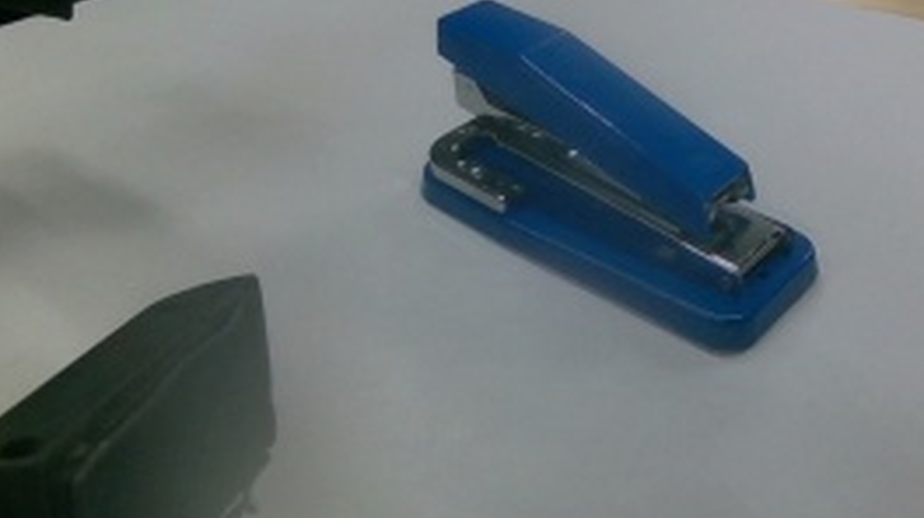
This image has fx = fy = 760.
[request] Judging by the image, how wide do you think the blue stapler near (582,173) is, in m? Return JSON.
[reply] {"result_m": 0.056}
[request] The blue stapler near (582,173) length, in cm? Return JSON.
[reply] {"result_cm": 13.0}
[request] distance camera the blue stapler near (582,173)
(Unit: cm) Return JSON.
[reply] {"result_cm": 23.4}
